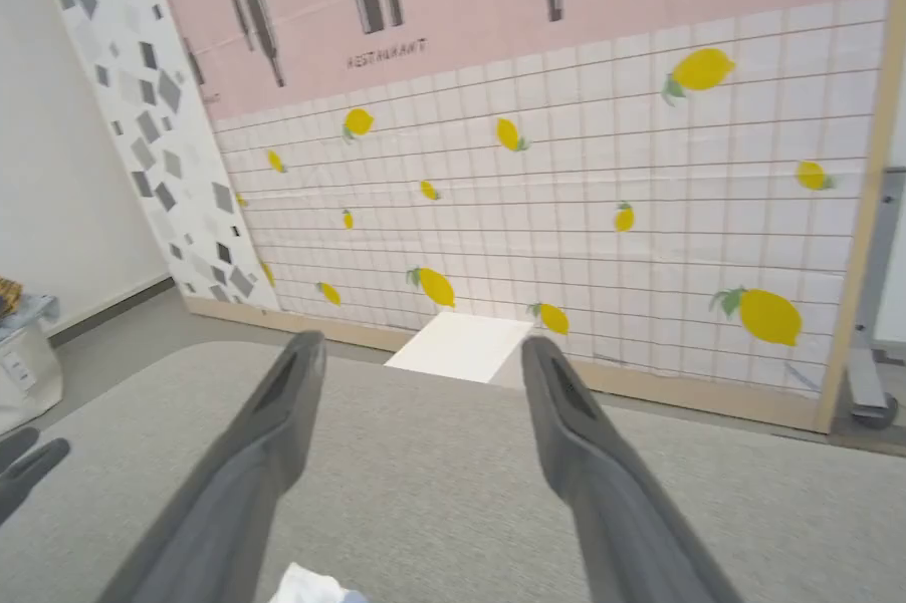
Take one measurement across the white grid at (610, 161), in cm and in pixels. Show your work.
Actual size: about 95.9 cm
Endpoints: (269, 111), (858, 198)
Size in pixels = sqrt((858 - 269)^2 + (198 - 111)^2) = 595 px
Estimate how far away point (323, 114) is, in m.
0.94
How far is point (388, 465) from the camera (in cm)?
36.1
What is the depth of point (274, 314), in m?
1.38
